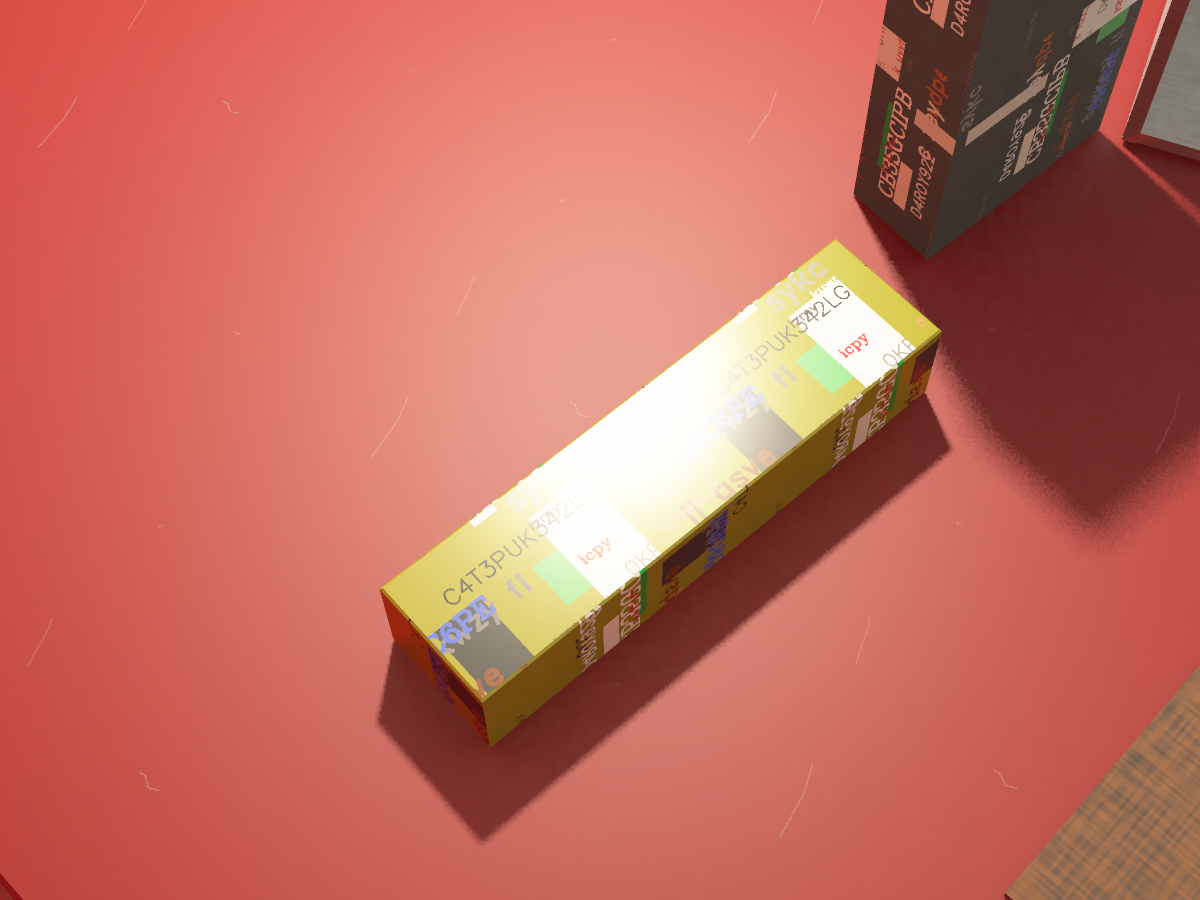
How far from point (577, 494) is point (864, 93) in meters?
0.216

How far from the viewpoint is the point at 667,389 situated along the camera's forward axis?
593mm

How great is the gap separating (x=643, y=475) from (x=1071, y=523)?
0.471ft

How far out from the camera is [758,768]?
57.4cm

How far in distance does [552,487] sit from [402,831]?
4.41 inches

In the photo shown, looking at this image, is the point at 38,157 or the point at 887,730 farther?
the point at 38,157

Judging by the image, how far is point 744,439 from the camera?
1.915 ft

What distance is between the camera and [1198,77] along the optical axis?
0.689 metres

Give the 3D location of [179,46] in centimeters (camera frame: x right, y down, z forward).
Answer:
(-15.8, -15.2, 71.3)

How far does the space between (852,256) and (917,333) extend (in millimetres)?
35

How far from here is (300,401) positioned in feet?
2.092

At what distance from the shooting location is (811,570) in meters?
0.605

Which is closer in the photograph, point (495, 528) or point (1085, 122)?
point (495, 528)

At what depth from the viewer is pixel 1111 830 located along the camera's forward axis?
560 mm

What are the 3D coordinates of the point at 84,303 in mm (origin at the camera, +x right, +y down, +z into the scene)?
(-179, -51, 658)

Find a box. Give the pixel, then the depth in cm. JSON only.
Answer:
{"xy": [659, 490], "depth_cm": 57.6}

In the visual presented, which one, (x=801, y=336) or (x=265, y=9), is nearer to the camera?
(x=801, y=336)

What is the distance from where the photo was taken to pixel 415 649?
1.889 ft
